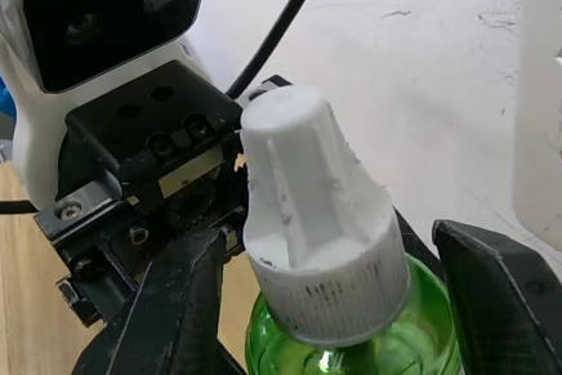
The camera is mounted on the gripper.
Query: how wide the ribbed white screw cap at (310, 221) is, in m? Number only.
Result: 0.027
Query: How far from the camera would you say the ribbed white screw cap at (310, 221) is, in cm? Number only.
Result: 8.5
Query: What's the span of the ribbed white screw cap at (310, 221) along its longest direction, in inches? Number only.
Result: 1.9
